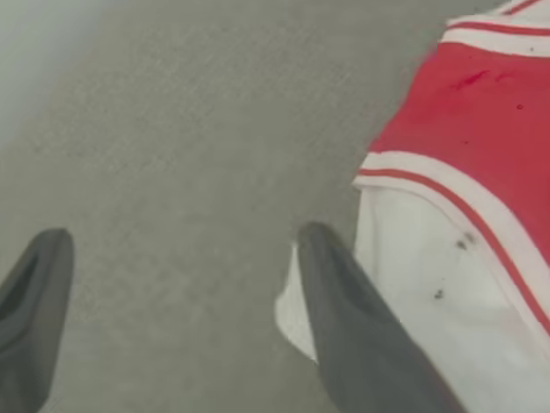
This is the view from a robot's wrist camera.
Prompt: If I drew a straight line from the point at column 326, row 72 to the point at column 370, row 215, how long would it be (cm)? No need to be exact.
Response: 9 centimetres.

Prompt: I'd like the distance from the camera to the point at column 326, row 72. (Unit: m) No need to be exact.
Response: 0.30 metres.

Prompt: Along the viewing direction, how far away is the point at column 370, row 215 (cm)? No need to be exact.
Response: 25 centimetres.

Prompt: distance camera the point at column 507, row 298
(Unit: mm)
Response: 219 millimetres.

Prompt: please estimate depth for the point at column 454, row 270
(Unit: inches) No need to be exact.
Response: 9 inches.

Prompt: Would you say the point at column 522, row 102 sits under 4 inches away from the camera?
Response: No.

